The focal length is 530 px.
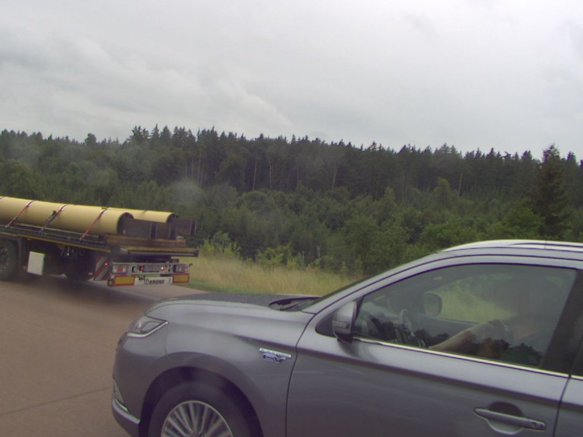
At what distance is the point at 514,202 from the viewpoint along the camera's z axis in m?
41.8

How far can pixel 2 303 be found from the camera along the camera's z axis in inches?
308

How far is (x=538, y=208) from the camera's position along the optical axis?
144 feet

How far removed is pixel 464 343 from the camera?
305cm

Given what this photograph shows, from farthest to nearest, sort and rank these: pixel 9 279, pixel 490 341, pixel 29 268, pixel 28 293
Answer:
pixel 9 279 → pixel 29 268 → pixel 28 293 → pixel 490 341

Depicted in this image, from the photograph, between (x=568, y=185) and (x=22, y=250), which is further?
(x=568, y=185)

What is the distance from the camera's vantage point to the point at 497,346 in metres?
2.80

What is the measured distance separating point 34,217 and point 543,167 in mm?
42552

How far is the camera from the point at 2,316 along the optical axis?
6.86m

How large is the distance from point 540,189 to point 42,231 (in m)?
41.6

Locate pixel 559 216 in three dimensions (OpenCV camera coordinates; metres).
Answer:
(20.50, -0.10, 43.93)

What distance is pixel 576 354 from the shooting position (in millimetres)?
2211

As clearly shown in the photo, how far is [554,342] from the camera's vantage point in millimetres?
2364

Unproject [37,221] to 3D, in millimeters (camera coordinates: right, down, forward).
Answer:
(-5231, 55, 10321)

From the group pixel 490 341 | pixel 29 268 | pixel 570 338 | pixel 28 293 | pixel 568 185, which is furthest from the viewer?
pixel 568 185

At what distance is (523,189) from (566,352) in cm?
4640

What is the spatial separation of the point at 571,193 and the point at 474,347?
45.8 metres

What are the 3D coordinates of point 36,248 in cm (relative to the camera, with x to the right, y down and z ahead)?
(-488, 54, 959)

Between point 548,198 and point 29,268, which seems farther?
point 548,198

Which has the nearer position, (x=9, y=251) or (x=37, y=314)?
(x=37, y=314)

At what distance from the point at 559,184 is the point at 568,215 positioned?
2.70 metres

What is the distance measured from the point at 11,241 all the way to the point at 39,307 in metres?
2.77

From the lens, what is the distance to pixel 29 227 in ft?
38.9
